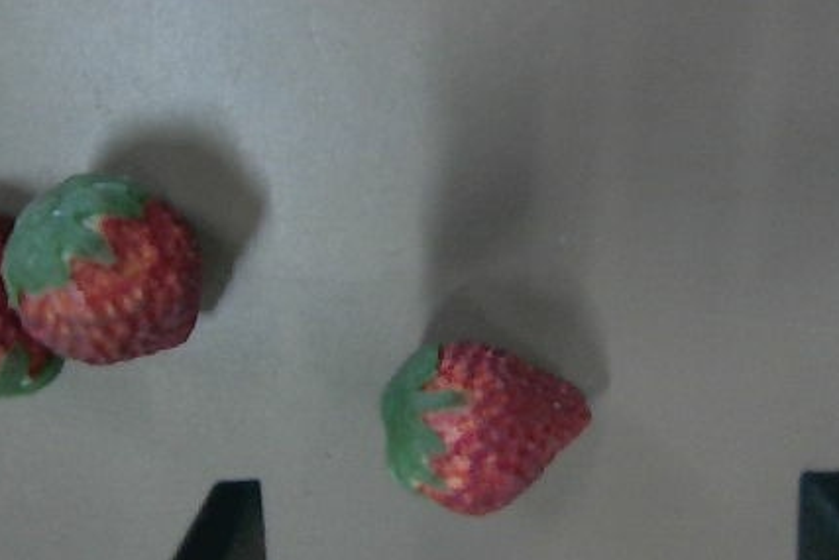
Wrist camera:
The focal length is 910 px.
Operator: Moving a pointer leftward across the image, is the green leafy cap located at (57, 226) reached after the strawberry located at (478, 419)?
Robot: yes
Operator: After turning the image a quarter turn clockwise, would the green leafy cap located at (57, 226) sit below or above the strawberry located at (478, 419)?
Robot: above
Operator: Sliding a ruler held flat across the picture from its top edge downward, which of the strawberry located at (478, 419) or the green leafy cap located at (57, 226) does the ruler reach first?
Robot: the green leafy cap
